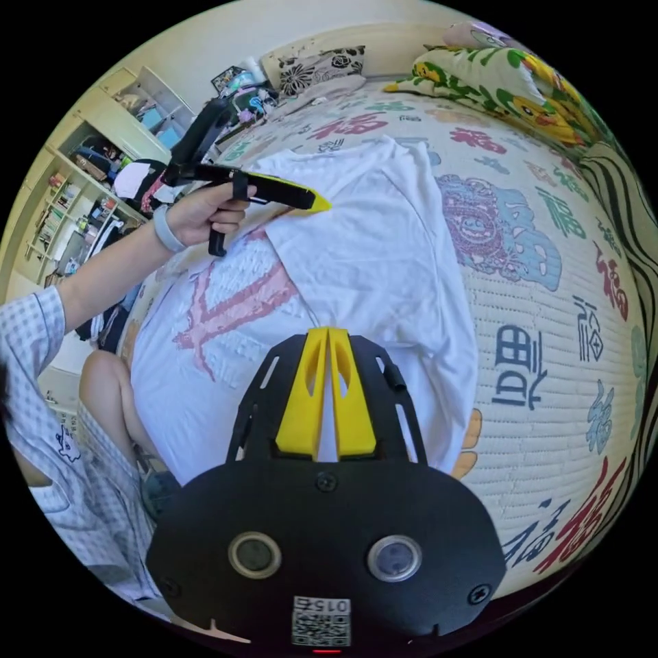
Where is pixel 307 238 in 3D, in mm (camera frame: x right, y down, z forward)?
(-27, -106, 198)

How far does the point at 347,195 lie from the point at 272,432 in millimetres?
249

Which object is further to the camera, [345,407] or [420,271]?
[420,271]

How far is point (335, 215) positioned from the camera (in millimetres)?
195

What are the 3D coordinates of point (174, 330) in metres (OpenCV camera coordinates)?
(-0.250, -0.006, 0.248)

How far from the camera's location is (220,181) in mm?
162

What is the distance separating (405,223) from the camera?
6.44 inches

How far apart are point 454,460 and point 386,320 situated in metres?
0.12

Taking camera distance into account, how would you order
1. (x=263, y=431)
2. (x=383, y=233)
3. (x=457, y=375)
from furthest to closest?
1. (x=383, y=233)
2. (x=457, y=375)
3. (x=263, y=431)

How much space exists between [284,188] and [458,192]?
198 mm

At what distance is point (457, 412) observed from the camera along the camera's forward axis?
111mm

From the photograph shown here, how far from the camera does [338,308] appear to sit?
0.534ft

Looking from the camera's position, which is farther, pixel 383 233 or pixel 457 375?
pixel 383 233

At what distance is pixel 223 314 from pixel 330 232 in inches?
6.09

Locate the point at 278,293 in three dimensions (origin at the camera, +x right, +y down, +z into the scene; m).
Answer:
(-0.054, -0.041, 0.190)

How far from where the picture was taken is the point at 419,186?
0.17 meters

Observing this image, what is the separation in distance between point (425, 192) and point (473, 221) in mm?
65

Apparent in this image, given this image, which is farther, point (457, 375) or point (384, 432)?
point (457, 375)

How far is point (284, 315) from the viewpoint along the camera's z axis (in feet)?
0.59

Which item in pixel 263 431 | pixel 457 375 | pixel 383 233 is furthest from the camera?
pixel 383 233

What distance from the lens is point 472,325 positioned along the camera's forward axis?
123mm

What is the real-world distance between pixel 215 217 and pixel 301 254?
4.89 inches

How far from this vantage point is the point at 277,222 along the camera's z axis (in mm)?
227
